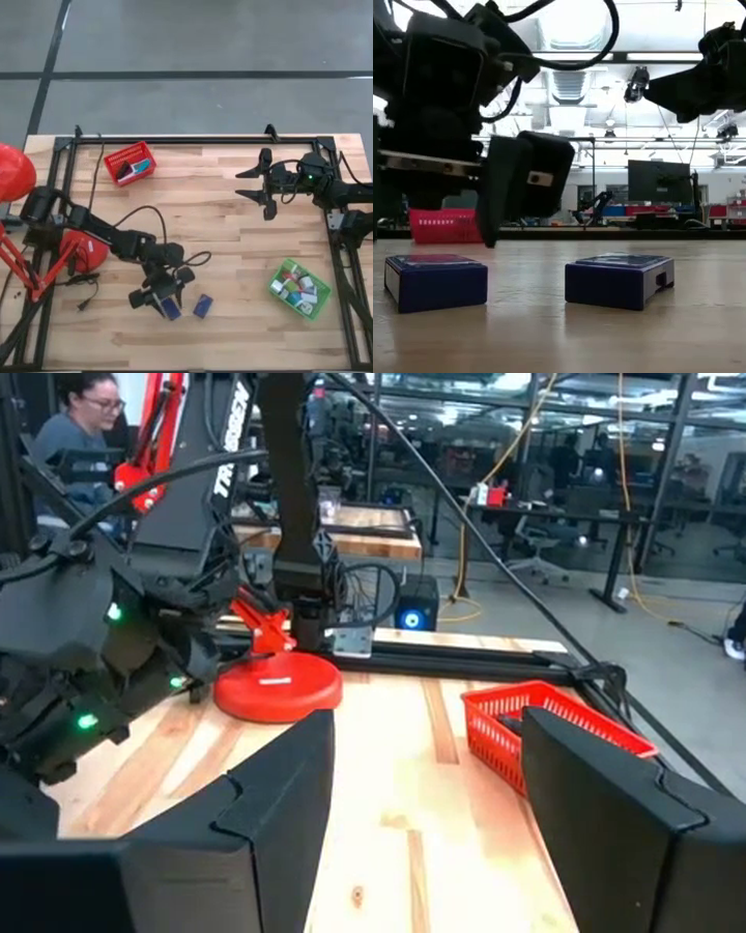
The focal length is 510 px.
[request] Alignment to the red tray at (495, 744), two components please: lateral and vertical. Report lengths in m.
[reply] Right: 0.086m, then down: 0.191m.
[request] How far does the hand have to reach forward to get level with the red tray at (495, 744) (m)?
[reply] Roughly 0.313m.
